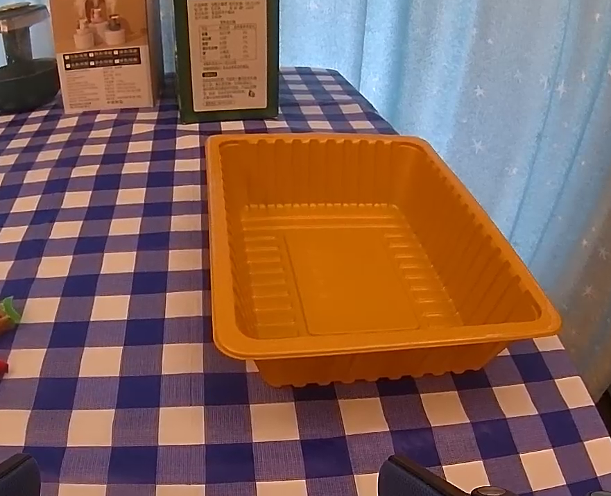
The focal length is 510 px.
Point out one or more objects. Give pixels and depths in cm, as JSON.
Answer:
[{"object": "empty orange tray", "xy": [510, 335], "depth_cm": 29.0}]

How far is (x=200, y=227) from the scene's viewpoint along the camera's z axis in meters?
0.464

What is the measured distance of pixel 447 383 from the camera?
34.0 cm

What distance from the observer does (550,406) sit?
12.96 inches

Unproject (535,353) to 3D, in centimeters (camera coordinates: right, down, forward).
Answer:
(18.0, 7.3, 37.0)

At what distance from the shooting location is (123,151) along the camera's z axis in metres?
0.576

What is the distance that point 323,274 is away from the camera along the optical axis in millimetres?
424

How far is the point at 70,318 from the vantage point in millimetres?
357

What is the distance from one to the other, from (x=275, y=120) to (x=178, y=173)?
185 mm

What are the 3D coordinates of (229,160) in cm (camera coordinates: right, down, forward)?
(-6.7, -8.1, 47.2)

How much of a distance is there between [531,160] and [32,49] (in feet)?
3.004

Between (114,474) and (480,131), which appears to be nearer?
(114,474)

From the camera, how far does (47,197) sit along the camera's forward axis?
492 mm

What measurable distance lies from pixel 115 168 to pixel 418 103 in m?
0.643

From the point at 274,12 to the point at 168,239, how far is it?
33.2cm

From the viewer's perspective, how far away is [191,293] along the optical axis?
390mm

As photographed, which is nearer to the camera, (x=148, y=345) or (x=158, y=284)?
(x=148, y=345)

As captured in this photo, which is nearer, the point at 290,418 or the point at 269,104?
the point at 290,418
